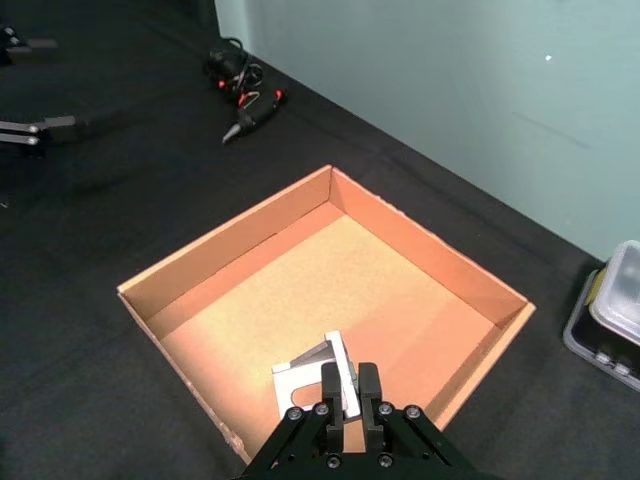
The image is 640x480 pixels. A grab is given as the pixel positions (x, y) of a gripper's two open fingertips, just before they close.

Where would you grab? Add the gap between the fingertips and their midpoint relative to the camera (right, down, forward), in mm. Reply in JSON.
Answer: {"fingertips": [[404, 418], [426, 464]], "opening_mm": 27, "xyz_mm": [57, 119, 233]}

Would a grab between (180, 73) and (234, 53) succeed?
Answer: No

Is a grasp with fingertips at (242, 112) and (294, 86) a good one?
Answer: No

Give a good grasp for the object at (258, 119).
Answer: [[212, 91], [283, 85]]

